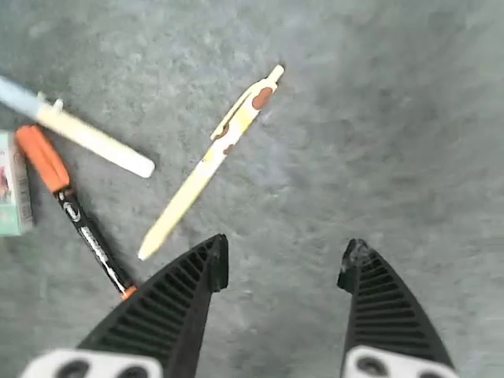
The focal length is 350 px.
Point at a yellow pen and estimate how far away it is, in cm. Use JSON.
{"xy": [239, 118], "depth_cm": 21.4}
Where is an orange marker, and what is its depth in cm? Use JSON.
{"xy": [41, 153], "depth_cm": 21.3}
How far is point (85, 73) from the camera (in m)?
0.219
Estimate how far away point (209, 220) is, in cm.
22.8
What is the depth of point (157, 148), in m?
0.223
